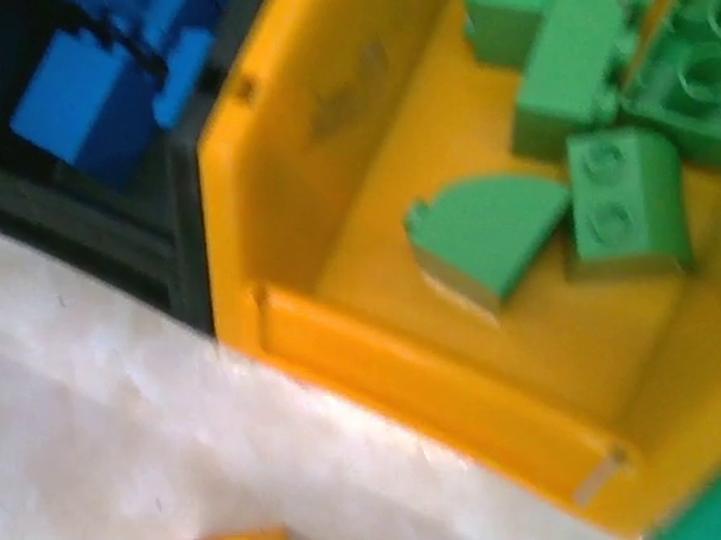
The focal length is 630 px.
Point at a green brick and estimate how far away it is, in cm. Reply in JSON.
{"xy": [630, 226], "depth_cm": 15.2}
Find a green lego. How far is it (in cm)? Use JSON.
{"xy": [478, 240], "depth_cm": 16.2}
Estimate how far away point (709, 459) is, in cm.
11.9
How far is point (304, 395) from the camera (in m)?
0.21
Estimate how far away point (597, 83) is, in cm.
15.7
